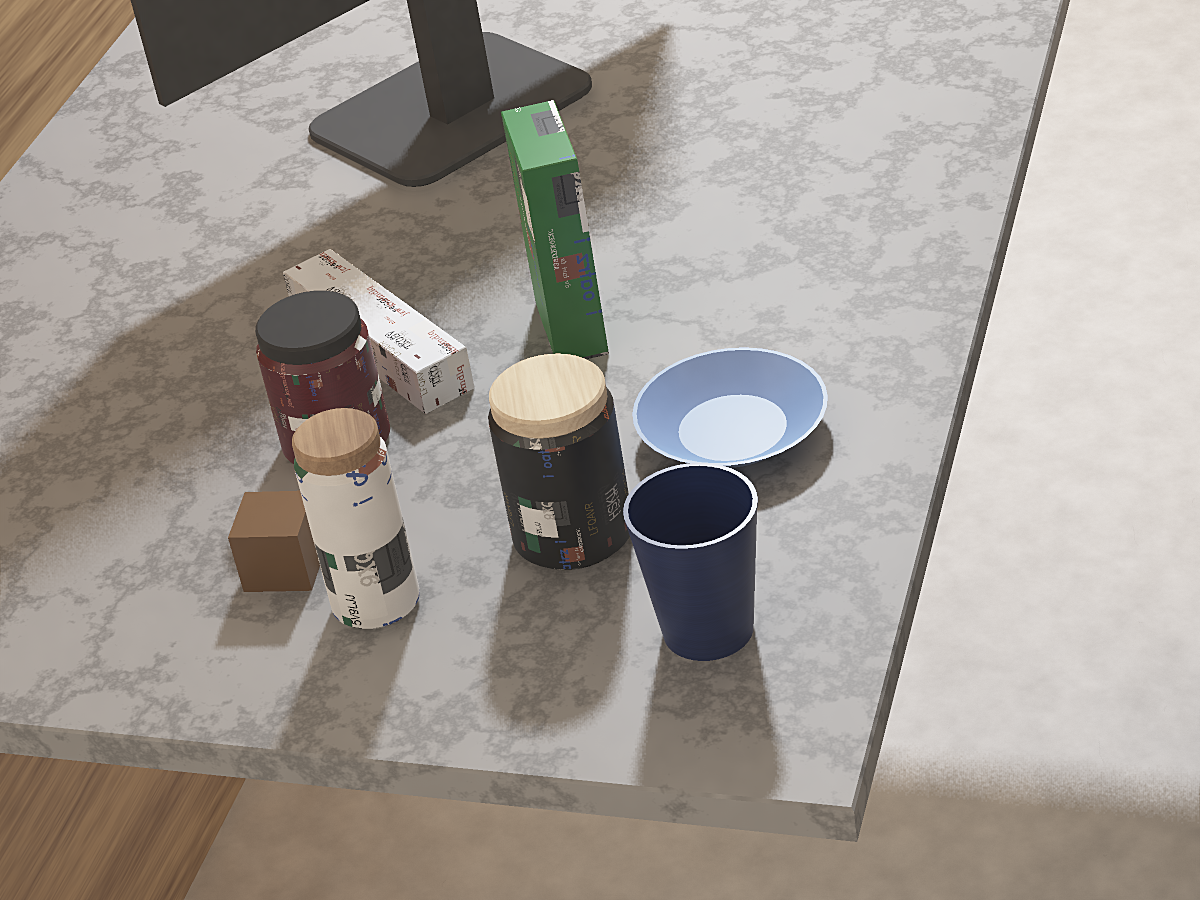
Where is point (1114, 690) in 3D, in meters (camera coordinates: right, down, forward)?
(0.569, 0.266, 2.780)

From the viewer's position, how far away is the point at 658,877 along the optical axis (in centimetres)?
265.1

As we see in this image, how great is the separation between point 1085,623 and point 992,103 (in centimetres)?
90.5

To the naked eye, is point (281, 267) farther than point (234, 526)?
Yes

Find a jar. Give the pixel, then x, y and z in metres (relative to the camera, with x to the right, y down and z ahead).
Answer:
(317, 362), at (-0.202, -0.062, 1.797)

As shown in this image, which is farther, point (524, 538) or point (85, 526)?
point (85, 526)

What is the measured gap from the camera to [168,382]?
6.490ft

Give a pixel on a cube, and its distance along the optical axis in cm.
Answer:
(273, 543), 172.7 cm

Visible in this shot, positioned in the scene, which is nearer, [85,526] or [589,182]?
[85,526]

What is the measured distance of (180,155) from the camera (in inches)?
89.10

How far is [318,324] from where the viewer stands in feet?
5.932

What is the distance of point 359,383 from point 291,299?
0.083 metres

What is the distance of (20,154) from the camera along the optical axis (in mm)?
2301

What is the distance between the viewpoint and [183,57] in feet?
6.675

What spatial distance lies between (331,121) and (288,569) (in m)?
0.638

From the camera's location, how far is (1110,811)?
8.659ft

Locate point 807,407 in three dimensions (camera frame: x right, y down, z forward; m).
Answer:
(0.150, -0.031, 1.816)

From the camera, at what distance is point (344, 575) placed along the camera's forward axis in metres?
1.674

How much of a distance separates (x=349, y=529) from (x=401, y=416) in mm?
264
